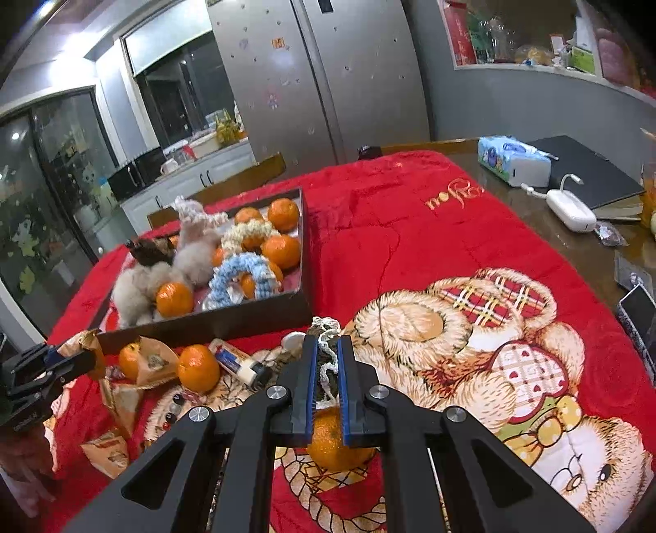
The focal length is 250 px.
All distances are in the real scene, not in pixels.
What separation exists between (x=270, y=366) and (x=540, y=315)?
0.208 m

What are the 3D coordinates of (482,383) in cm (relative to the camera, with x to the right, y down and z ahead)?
(9.8, 6.5, 12.7)

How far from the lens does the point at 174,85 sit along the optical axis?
4.479 feet

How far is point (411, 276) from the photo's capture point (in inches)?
8.45

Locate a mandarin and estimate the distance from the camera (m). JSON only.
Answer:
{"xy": [334, 447], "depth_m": 0.105}

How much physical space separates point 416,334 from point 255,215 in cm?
24.7

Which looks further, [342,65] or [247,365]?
[342,65]

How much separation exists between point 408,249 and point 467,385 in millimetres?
149

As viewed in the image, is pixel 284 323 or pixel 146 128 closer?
pixel 284 323

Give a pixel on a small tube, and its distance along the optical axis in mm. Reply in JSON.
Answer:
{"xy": [238, 363], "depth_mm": 167}

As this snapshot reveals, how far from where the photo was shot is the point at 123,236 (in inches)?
66.67

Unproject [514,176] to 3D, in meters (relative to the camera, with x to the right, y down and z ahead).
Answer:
(0.309, -0.169, 0.305)

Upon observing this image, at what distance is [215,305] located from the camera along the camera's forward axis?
0.208 meters

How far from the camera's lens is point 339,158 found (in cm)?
115.9

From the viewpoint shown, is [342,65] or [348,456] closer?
[348,456]

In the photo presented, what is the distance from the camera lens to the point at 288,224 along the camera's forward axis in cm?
30.3

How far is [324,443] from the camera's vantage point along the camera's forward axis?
10.7 cm

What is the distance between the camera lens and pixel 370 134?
3.534ft

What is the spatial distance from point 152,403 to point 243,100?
1239 mm

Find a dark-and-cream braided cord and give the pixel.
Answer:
(326, 349)
